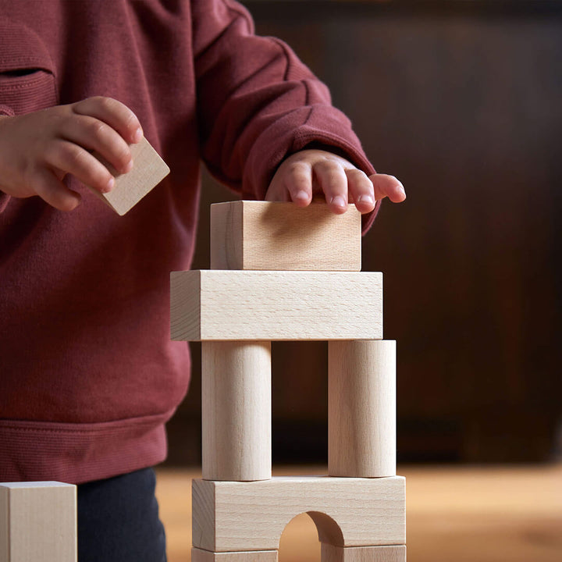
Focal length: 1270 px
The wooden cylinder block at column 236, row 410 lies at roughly 70.5 cm from the camera.
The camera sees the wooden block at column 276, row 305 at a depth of 70.3 cm.
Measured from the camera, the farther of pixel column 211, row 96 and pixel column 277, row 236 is pixel column 211, row 96.
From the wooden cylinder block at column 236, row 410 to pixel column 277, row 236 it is 10.0 cm.
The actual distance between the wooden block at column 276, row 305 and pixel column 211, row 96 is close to 33.5 cm.
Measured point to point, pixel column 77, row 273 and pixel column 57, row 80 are 14.7 cm apart.
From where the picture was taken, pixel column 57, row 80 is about 94.7 cm away.
